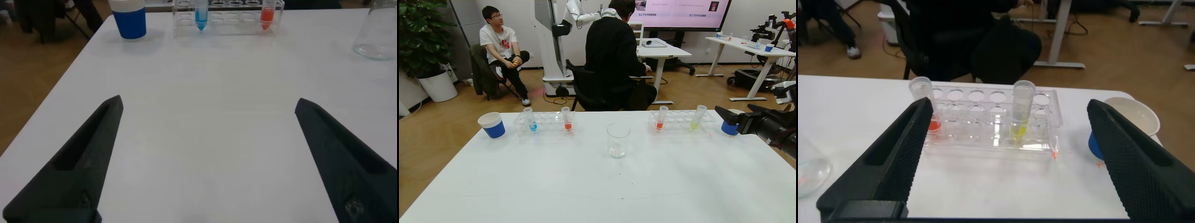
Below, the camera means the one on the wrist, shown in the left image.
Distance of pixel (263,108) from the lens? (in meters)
Pixel (263,108) sits 0.336 m from the camera.

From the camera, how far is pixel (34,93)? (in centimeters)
The camera is separated from pixel (34,93) by 150.6 cm.

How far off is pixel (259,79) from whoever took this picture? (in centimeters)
The estimated depth of pixel (259,79) from the camera is 38.9 cm.

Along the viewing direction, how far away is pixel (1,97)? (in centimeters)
Pixel (1,97) appears at a camera distance of 147.8 cm.

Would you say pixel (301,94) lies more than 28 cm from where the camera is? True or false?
True.

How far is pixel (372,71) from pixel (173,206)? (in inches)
The vector from pixel (372,71) to pixel (173,206) has a length of 16.5 in.

